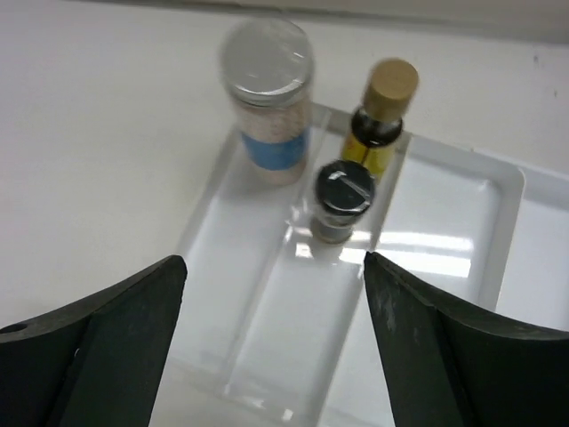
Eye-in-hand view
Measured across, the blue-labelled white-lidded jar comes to 4.8 centimeters.
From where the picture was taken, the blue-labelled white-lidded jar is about 20.8 centimeters away.
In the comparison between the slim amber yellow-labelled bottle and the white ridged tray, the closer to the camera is the slim amber yellow-labelled bottle.
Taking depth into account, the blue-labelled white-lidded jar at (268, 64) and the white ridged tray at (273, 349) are 22.7 centimeters apart.
